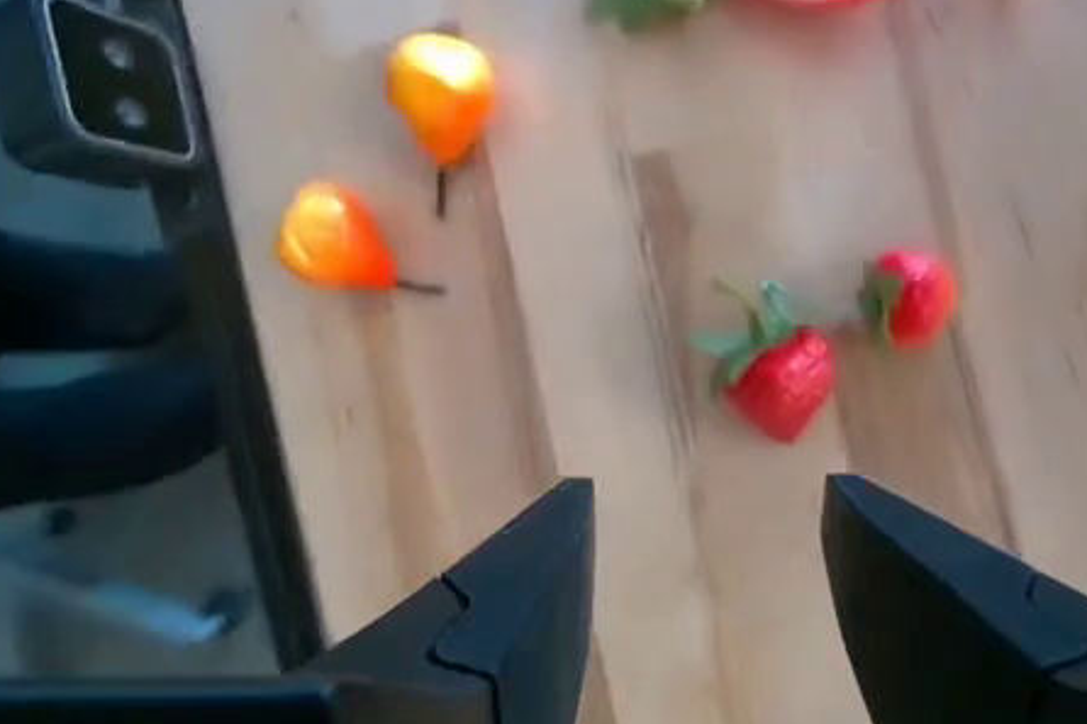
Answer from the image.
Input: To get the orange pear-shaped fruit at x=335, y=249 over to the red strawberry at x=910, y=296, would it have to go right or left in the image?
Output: Right.
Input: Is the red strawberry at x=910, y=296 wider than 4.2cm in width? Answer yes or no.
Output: No.
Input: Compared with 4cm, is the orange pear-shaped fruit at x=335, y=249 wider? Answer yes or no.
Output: No.
